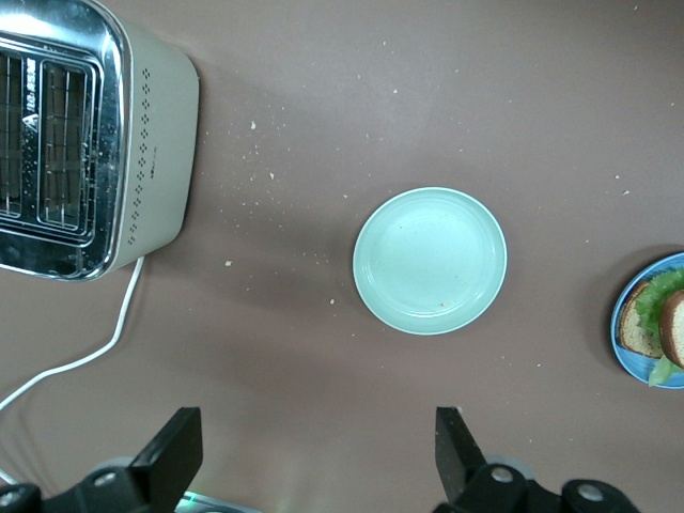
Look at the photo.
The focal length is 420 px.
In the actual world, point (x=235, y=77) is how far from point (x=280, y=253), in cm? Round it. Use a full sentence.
Taking depth into account, point (x=235, y=77) and point (x=280, y=253) are 23 cm apart.
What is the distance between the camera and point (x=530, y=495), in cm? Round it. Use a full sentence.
The z-distance from the camera to point (x=530, y=495) is 10 cm.
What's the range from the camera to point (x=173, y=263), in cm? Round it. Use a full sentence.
From the look of it, point (x=173, y=263) is 57 cm from the camera.
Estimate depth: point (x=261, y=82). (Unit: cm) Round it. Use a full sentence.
Looking through the camera, point (x=261, y=82) is about 50 cm away.
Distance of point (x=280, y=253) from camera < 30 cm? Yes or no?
No.
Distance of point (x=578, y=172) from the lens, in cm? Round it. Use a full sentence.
The camera depth at point (x=578, y=172) is 52 cm.
